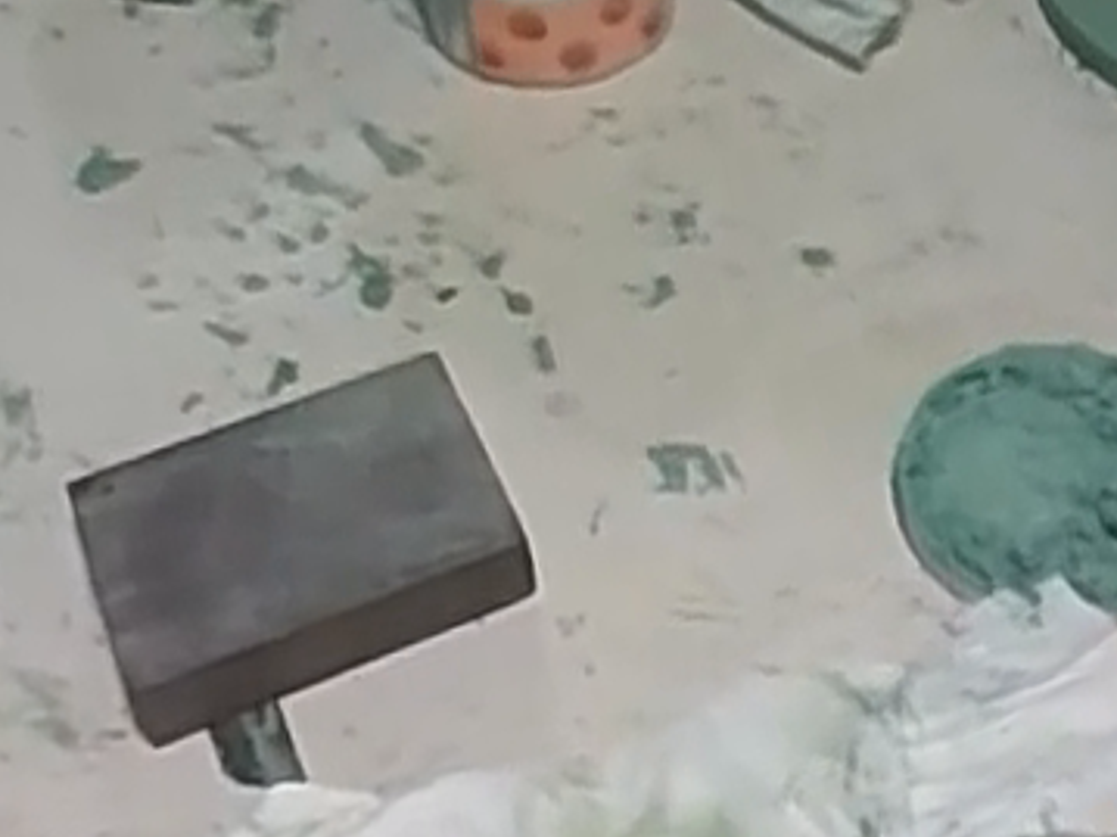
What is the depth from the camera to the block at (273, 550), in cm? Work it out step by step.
Opposite edges: (102, 624), (500, 478)
Actual span across the view ≈ 10.6 cm
Apparent span = sqrt((500 - 102)^2 + (624 - 478)^2) = 424 px
Focal length ≈ 1990 px
Depth = focal length * actual span / apparent span = 1990 * 10.6 / 424 = 49.8 cm
